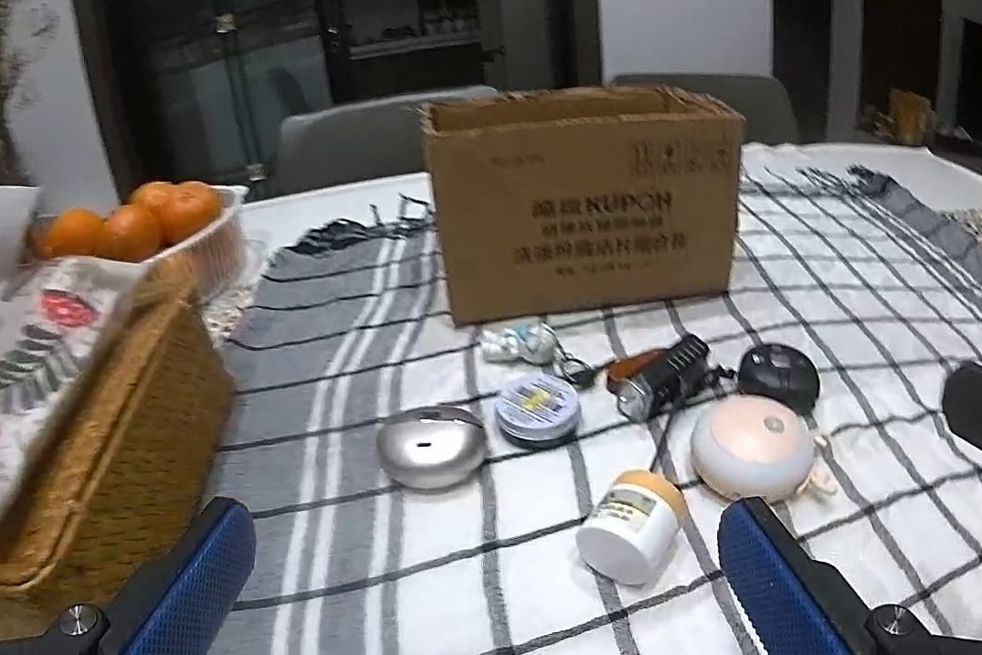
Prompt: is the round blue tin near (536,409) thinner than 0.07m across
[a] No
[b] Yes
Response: b

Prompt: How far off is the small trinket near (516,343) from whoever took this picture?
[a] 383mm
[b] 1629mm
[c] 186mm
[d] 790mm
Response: a

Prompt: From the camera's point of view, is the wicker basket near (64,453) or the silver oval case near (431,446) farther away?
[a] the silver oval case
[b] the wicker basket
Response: a

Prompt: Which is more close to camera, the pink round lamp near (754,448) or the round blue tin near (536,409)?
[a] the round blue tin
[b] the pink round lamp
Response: b

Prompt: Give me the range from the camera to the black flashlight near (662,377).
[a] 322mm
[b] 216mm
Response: a

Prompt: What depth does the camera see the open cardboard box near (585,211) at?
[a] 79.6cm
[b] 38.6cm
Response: b

